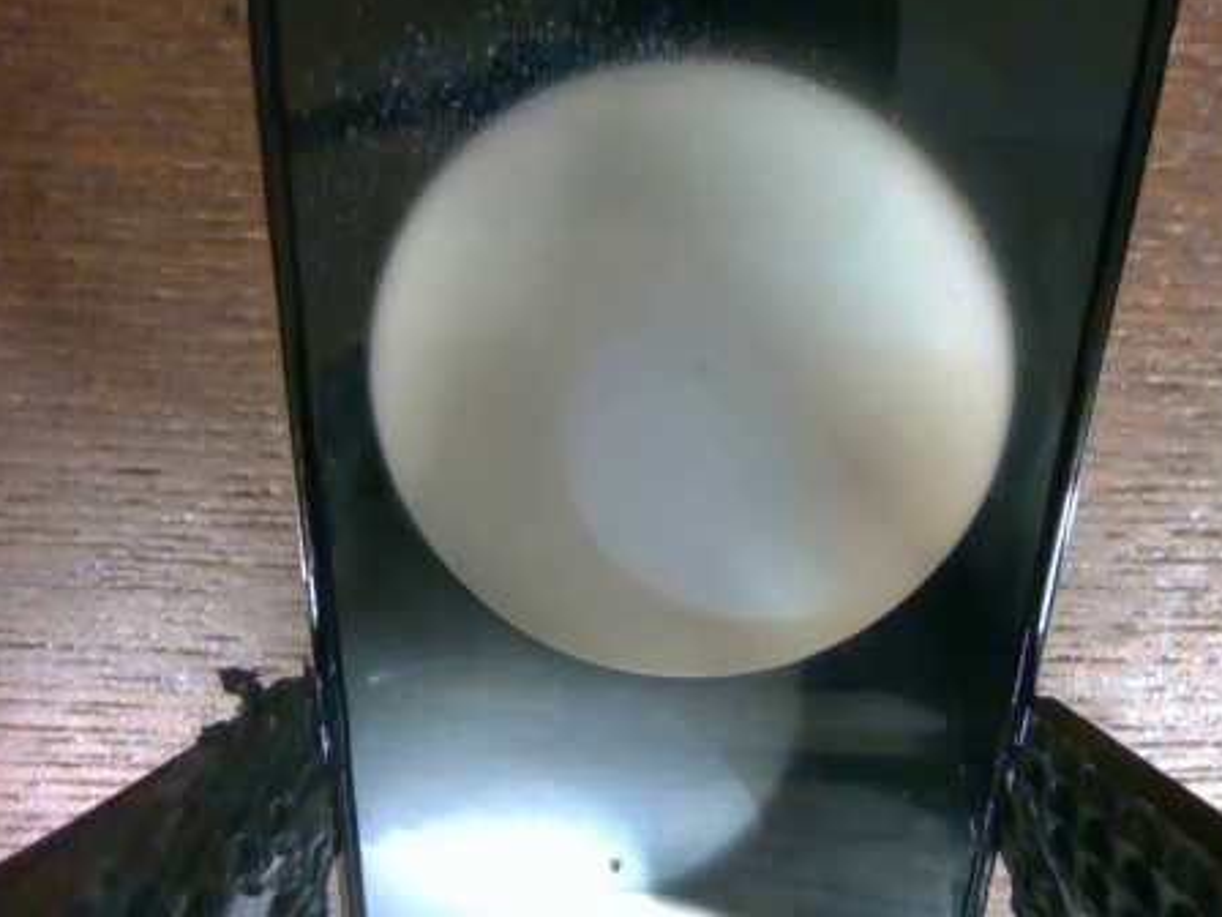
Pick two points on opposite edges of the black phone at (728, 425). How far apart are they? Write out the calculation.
True size ≈ 7.8 cm
Edge pixels: (293, 425), (1086, 425)
Size in the image = 1086 − 293 = 793 px
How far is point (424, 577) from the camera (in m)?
0.089
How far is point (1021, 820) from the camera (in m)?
0.094
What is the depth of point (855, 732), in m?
0.095
